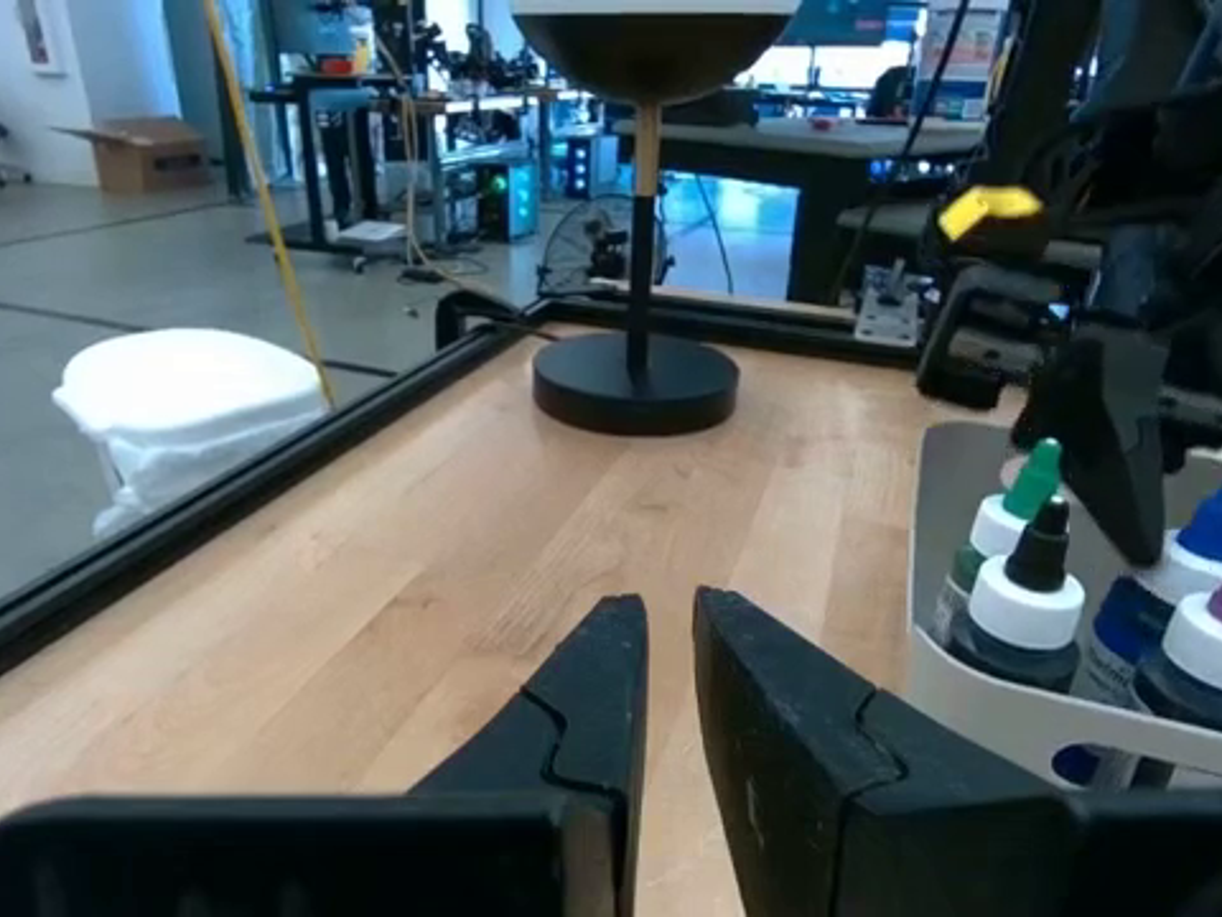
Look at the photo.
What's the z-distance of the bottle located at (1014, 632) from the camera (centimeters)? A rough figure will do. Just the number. 23
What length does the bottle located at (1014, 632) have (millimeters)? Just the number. 52
